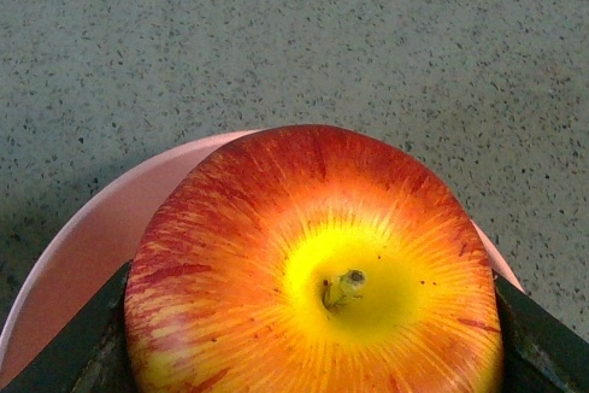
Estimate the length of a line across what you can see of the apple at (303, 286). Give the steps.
Real size ≈ 6.0 cm
Edge pixels: (127, 286), (493, 286)
Size in pixels = 493 - 127 = 366 px
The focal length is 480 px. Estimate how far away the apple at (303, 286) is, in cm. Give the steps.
Distance from the camera = focal length · real size / size in pixels = 480 · 6.0 / 366 = 7.9 cm
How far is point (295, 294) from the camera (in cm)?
7.3
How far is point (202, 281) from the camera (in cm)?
7.2
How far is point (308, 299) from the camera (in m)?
0.07
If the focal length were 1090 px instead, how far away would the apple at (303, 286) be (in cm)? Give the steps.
Distance from the camera = focal length · real size / size in pixels = 1090 · 6.0 / 366 = 17.9 cm
